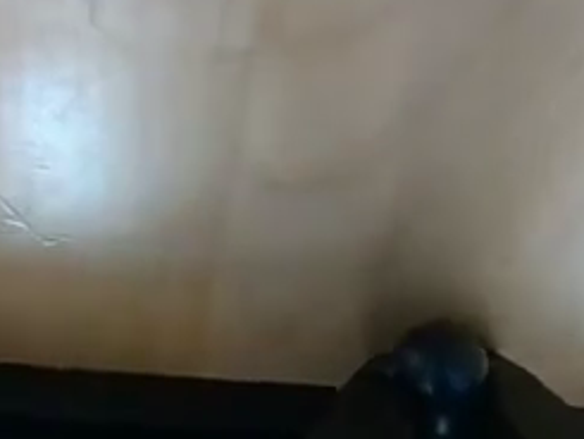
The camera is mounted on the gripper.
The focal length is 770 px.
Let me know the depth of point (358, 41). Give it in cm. 6.4 cm
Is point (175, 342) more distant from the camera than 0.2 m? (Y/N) N
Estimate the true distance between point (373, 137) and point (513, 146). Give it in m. 0.014 m
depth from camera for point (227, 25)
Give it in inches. 2.4 in
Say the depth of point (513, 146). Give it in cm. 7.3 cm
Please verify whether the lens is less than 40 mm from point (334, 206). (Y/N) N
